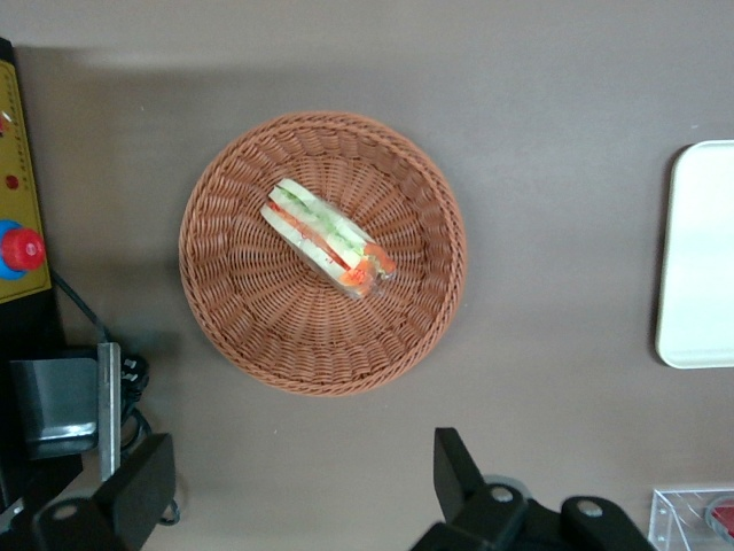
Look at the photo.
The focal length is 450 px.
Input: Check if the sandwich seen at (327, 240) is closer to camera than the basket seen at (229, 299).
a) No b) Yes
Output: b)
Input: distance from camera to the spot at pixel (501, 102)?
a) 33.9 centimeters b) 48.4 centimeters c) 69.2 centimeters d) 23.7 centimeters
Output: b)
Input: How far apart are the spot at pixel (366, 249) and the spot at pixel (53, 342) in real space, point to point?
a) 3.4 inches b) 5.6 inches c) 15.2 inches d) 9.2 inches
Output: c)
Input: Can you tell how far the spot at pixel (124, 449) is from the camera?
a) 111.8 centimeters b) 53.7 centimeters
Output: b)
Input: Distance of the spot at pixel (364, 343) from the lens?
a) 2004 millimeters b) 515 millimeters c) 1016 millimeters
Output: b)
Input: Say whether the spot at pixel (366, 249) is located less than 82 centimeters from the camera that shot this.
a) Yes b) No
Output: a)
